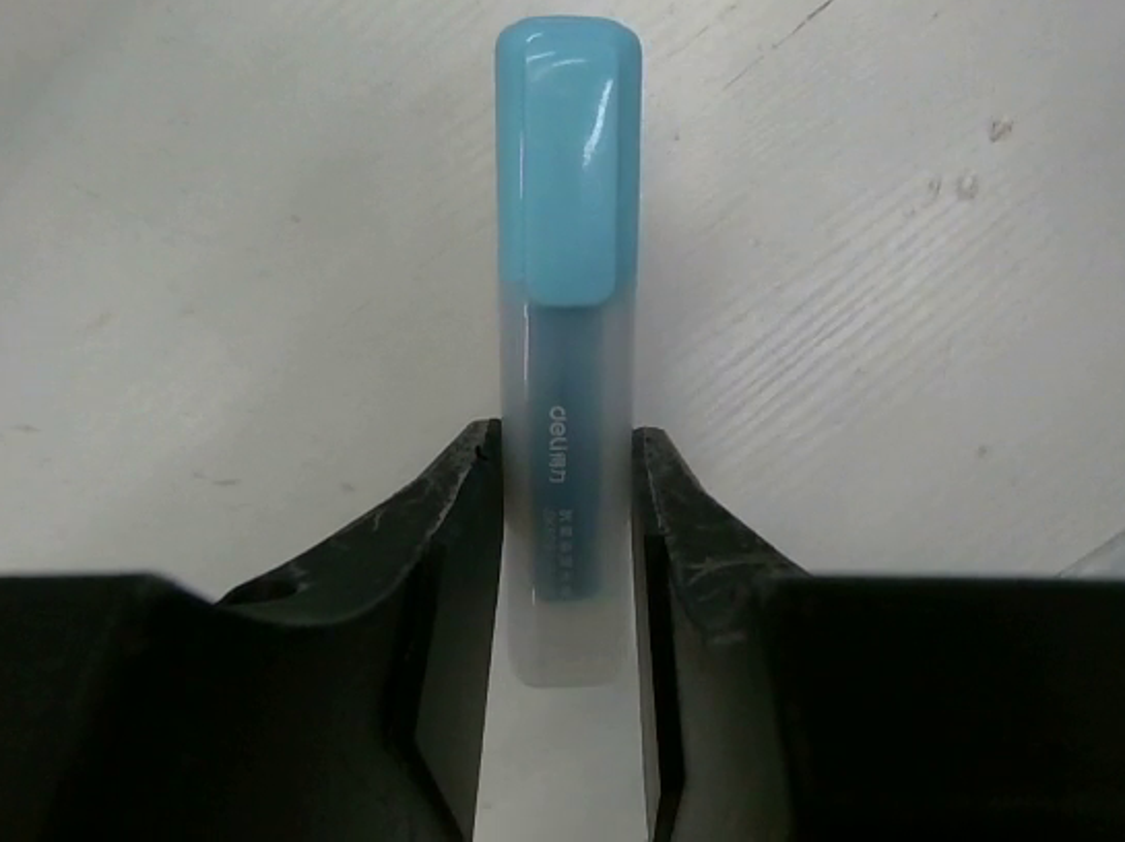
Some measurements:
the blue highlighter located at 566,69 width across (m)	0.021
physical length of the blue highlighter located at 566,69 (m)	0.116
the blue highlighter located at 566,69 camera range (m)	0.123
